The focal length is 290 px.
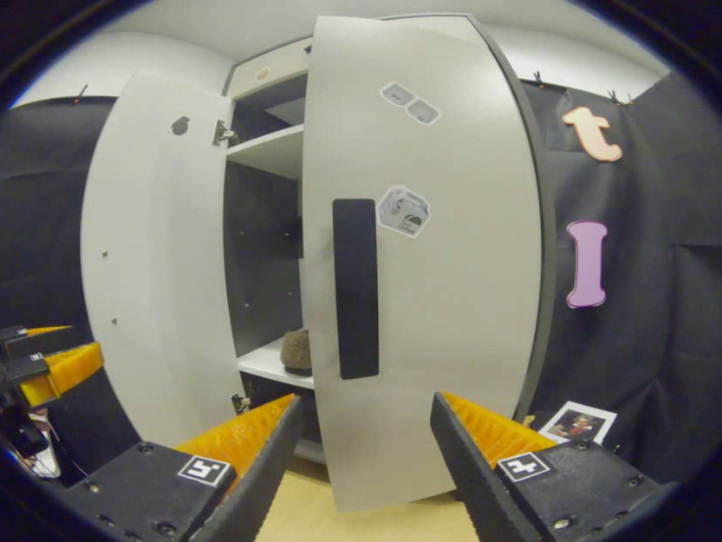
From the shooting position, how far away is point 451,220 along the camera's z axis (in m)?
0.278

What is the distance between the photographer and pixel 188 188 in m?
0.394

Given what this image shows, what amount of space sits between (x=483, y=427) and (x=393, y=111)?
1.113 feet

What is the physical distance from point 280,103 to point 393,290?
57.3 cm

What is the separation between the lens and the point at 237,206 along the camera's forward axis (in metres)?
0.513

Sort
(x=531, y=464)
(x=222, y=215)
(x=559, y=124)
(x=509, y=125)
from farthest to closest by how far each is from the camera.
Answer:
(x=559, y=124), (x=222, y=215), (x=509, y=125), (x=531, y=464)

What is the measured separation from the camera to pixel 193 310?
0.400m

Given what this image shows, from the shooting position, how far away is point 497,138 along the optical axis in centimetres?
25.8

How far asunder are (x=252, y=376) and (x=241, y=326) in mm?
120

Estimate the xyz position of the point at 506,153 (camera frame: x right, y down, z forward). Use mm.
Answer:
(164, -156, 259)

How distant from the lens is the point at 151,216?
329 millimetres

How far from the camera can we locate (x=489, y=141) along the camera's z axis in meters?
0.261

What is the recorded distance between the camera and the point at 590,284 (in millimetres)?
643

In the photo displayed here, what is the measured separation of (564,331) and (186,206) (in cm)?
105.5

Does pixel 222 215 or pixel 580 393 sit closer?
pixel 222 215

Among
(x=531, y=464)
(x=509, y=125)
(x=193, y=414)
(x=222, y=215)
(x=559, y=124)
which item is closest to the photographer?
(x=531, y=464)

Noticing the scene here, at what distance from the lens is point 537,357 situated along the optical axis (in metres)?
0.268

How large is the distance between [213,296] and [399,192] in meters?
0.371

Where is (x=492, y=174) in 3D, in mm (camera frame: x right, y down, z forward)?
(144, -123, 265)

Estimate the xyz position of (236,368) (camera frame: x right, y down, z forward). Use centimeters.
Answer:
(-24.1, 20.9, 46.4)

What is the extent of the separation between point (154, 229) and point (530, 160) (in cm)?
51.9

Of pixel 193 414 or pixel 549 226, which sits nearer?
pixel 549 226

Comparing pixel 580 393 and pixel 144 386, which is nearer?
pixel 144 386
